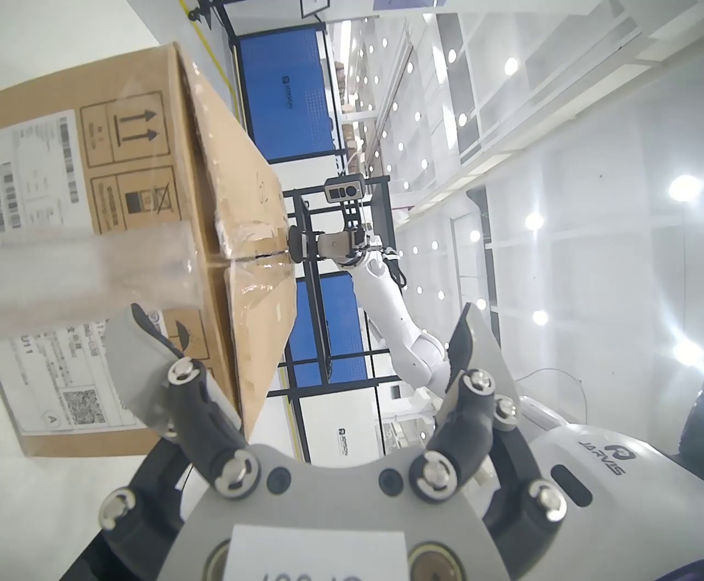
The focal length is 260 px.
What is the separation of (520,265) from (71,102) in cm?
532.1

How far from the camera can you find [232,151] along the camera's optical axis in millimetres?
187

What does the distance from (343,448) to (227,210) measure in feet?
12.329

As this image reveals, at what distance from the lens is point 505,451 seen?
71 millimetres

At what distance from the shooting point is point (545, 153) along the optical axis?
3.772m

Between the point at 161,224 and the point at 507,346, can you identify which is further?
the point at 507,346

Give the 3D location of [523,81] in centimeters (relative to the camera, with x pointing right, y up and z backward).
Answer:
(262.5, 299.0, -342.6)

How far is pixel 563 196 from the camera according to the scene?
364.5 cm

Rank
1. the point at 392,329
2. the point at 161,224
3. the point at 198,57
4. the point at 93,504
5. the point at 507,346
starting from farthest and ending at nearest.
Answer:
the point at 507,346 > the point at 198,57 > the point at 392,329 > the point at 93,504 > the point at 161,224

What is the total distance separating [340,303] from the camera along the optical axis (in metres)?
3.260

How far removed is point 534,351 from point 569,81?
3.843 m

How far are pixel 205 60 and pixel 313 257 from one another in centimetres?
282.5

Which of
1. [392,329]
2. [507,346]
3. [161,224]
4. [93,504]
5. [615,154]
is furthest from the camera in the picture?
[507,346]

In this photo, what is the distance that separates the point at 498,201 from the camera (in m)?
4.548

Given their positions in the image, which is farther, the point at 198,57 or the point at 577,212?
the point at 577,212

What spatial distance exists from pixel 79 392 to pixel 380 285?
483mm

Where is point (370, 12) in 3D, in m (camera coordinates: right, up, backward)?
(0.392, 3.245, -2.812)

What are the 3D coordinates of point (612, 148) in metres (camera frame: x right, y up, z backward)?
(3.510, 1.866, -3.021)

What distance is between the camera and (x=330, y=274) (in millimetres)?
3221

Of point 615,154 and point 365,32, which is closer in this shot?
point 615,154

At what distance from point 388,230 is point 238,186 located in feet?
2.871

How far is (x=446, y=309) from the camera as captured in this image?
5.763 metres

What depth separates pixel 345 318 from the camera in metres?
3.277
